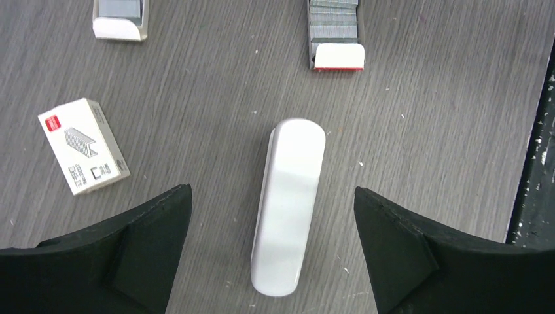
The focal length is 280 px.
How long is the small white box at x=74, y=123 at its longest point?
around 2.2 in
